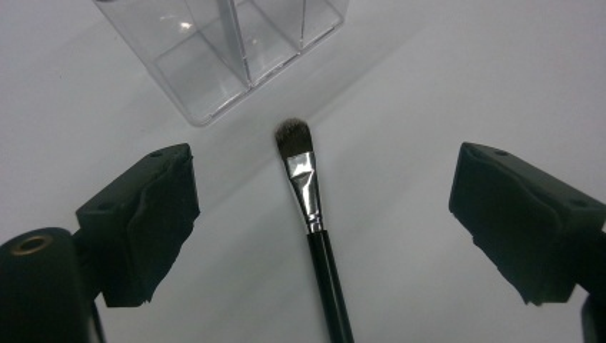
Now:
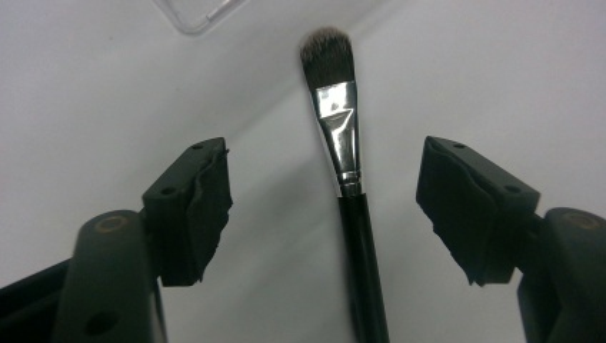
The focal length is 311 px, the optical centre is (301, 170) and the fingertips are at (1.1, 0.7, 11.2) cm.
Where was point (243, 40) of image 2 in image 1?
[235, 129]
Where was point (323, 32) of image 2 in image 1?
[290, 121]
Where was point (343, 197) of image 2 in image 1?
[310, 234]
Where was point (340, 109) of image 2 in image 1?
[304, 170]
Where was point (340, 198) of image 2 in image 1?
[308, 235]
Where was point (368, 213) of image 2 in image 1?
[330, 247]
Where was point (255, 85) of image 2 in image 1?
[243, 158]
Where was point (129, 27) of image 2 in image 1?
[155, 123]
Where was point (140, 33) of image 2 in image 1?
[163, 126]
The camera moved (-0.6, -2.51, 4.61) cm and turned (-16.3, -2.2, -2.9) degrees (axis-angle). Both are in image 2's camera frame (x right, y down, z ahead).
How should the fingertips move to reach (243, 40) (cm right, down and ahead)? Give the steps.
In image 1: (235, 129)
Lens distortion: small, but the shift is too small to rely on once the turn is undone
Depth by eye ≈ 13.0 cm
Right of the camera = (x - centre x) · depth / focal length = (243 - 301) · 13.0 / 311 = -2.4 cm
Down from the camera = (y - centre y) · depth / focal length = (40 - 170) · 13.0 / 311 = -5.4 cm
From the fingertips = (right, down, depth) - fingertips = (-2.4, -5.4, 13.0) - (1.1, 0.7, 11.2) = (-3.5, -6.1, 1.8) cm
Is that point where the fingertips would close? no
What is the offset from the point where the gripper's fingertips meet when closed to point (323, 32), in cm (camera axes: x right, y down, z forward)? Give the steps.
In image 1: (290, 121)
Lens distortion: small
With the camera's turn undone = (290, 121) rotated by (16.3, 2.2, 2.9) degrees = (307, 23)
Shift in x = 307 - 323 = -16 px
Pixels from centre = 307 - 301 = 6 px
Depth = (focal length · move right - pixels from centre · move ahead) / shift = (311 · (-0.6) - 6 · 4.61) / (-16) = (-186.6 - 27.66) / (-16) = -214.26 / (-16) = 13.4 cm
Right of the camera = (x - centre x) · depth / focal length = (323 - 301) · 13.4 / 311 = 0.9 cm
Down from the camera = (y - centre y) · depth / focal length = (32 - 170) · 13.4 / 311 = -5.9 cm
From the fingertips = (right, down, depth) - fingertips = (0.9, -5.9, 13.4) - (1.1, 0.7, 11.2) = (-0.2, -6.6, 2.2) cm
Is that point where the fingertips would close? no
